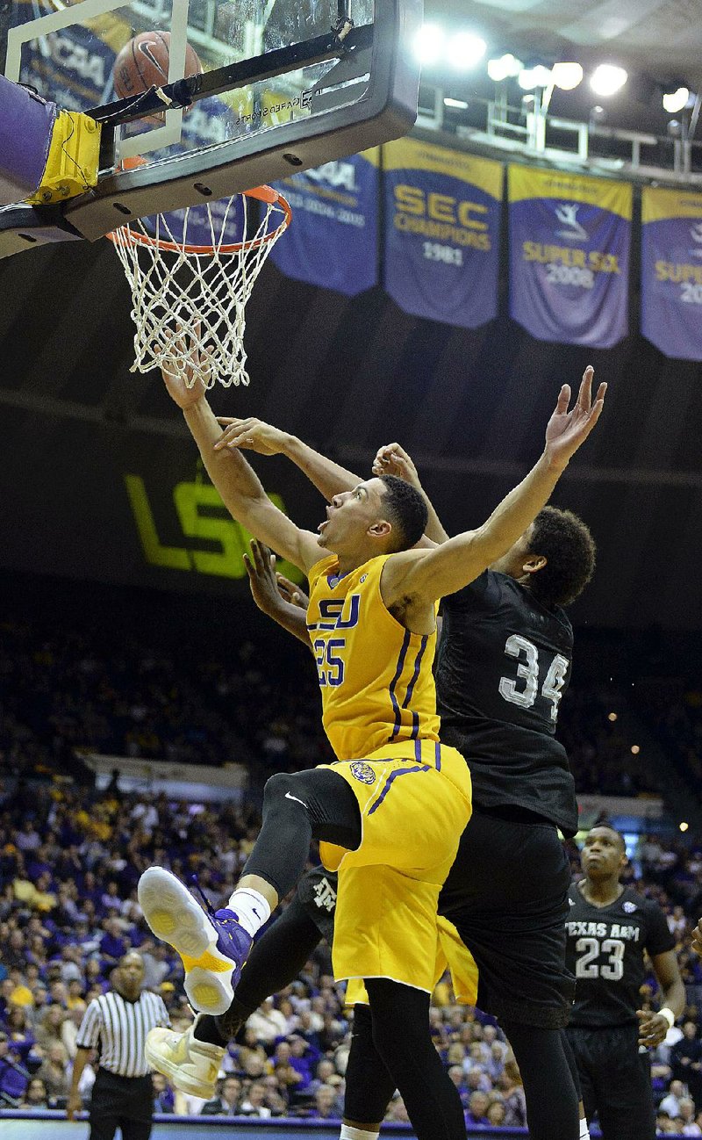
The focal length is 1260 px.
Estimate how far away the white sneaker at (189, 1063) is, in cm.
373.6
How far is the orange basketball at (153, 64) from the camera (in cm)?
419.1
